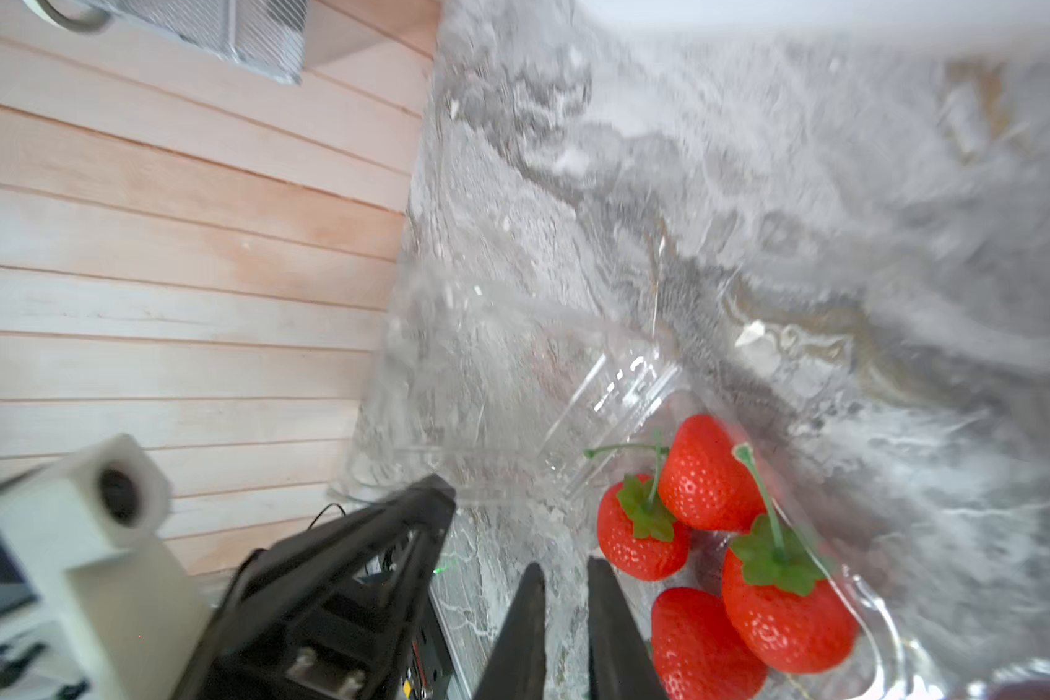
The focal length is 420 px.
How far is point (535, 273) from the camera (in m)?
0.293
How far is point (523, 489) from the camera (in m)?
0.291
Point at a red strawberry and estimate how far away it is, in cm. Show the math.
Pixel: (712, 497)
Edges: (665, 504), (738, 463)
Span in the image = √((738 - 665)² + (504 - 463)²) = 84 px
Physical span ≈ 3.2 cm
Depth = focal length × physical span / span in the image = 420 × 3.2 / 84 = 16.0 cm
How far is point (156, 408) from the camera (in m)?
0.517
